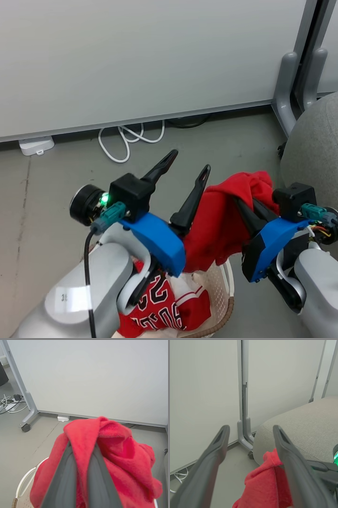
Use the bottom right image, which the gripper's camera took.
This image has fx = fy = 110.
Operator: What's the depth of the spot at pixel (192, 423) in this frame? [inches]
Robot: Around 24.0 inches
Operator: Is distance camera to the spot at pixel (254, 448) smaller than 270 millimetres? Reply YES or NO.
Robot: NO
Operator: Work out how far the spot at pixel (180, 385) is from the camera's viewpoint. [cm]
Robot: Around 50.7 centimetres
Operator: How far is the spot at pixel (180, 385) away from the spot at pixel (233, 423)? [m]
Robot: Around 0.395 metres
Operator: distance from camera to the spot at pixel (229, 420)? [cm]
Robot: Around 76.9 centimetres
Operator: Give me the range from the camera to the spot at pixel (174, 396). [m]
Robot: Around 0.507 metres
